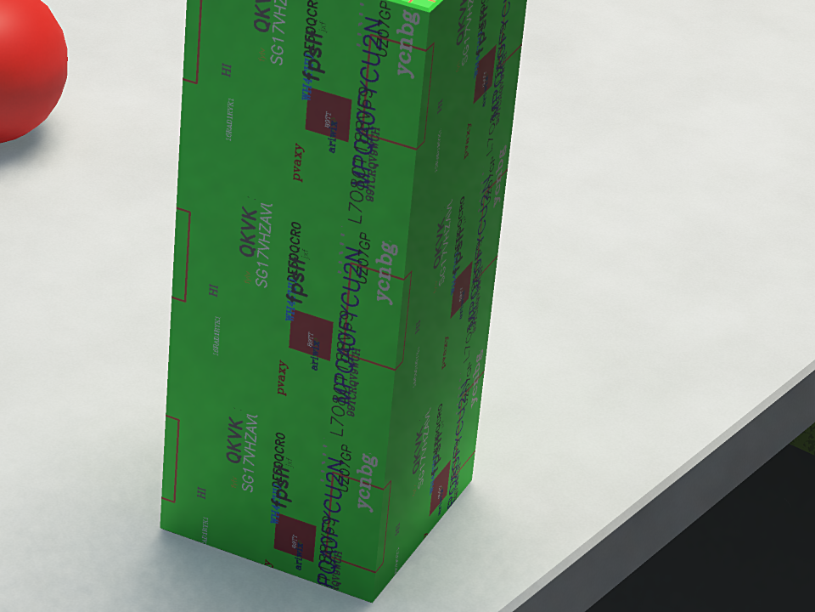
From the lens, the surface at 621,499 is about 1.011 meters away.
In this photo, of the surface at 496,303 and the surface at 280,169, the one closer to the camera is the surface at 280,169.
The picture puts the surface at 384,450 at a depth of 0.924 meters.
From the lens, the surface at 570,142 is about 1.210 meters away.
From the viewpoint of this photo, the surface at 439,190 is 0.898 meters away.
